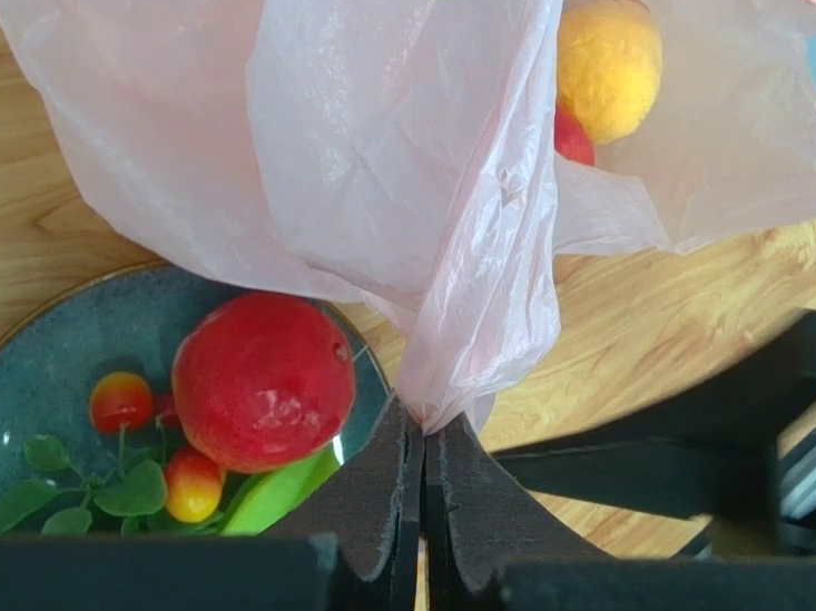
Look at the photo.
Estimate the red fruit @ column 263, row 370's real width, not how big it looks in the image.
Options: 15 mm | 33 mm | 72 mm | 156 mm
72 mm
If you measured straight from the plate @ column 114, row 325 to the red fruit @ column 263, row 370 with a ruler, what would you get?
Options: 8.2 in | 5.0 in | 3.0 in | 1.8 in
3.0 in
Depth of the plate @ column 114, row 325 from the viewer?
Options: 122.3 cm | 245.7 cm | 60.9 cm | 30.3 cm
30.3 cm
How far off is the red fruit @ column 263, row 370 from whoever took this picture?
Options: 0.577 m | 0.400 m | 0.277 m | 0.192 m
0.277 m
